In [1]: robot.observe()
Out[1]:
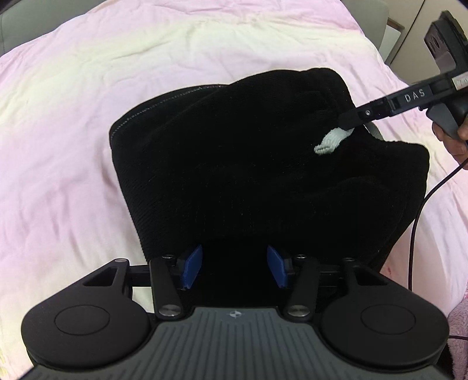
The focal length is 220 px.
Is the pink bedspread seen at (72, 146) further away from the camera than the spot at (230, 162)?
Yes.
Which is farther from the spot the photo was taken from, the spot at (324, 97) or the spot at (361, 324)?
The spot at (324, 97).
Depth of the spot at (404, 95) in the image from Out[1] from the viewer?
~14.0 centimeters.
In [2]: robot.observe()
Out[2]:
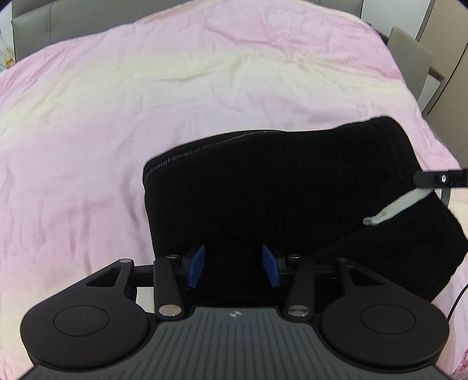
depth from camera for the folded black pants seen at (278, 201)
~14.5 centimeters.
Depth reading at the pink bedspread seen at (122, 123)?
~29.2 centimeters.
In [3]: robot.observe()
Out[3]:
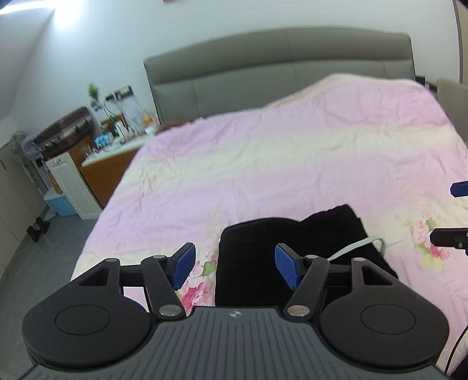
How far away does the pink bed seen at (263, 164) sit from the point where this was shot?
~72.6 centimeters.
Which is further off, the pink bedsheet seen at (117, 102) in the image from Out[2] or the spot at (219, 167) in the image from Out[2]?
The pink bedsheet seen at (117, 102) in the image from Out[2].
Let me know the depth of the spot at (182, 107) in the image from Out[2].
~31.9 centimeters.
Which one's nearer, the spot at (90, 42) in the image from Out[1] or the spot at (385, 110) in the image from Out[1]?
The spot at (385, 110) in the image from Out[1].
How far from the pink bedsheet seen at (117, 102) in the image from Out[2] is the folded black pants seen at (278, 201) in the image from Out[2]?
~33.8 centimeters.
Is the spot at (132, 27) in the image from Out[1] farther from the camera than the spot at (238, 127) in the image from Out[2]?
Yes.
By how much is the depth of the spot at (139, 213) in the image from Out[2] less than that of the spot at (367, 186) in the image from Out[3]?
31.2 centimeters.
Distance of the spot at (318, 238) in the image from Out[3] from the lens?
~37.6 centimeters.
